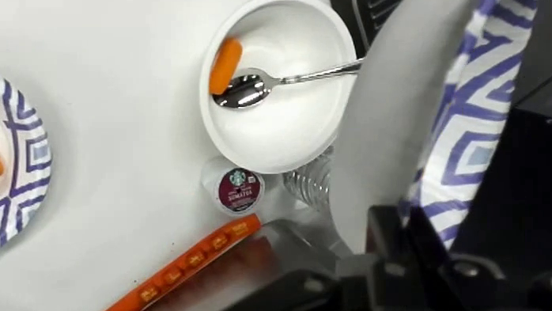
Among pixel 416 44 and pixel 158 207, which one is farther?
pixel 158 207

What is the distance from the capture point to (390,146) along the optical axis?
173mm

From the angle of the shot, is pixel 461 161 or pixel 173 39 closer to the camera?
pixel 461 161

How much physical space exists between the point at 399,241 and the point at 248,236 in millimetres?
435

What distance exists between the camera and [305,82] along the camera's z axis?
0.534 metres

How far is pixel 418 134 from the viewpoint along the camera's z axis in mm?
162

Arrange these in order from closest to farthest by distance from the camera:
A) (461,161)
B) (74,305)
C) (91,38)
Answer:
(461,161), (91,38), (74,305)

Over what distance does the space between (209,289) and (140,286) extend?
0.063 metres

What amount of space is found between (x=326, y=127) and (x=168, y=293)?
21.6 centimetres

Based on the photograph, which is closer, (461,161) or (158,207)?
(461,161)

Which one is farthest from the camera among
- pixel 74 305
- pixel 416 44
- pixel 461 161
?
pixel 74 305

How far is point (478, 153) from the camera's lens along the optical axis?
23.2 cm

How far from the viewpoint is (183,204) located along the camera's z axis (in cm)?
53.6

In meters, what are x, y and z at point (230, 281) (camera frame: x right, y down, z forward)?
(-0.042, 0.117, 0.535)

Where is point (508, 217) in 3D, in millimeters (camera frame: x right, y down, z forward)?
(201, 53, 495)

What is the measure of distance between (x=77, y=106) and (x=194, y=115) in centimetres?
10.0

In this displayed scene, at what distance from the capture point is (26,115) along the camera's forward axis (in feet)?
1.360

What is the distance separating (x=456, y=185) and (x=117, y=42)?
0.326 m

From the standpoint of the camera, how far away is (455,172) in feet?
0.746

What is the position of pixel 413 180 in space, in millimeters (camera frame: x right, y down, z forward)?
(38, 7, 161)

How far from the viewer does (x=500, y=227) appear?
1.687 ft

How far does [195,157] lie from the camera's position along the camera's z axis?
529 millimetres

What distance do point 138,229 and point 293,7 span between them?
0.236 meters
